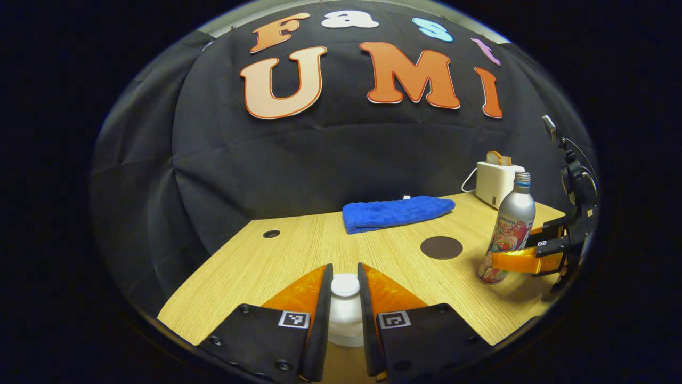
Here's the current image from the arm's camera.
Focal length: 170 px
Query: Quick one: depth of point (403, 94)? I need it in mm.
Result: 431 mm.
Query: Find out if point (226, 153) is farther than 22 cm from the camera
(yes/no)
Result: Yes.
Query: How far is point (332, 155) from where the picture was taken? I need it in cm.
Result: 53 cm.
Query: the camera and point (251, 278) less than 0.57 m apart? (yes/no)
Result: Yes.
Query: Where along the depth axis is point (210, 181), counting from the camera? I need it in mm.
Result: 503 mm.
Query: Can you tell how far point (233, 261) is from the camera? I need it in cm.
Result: 33 cm.
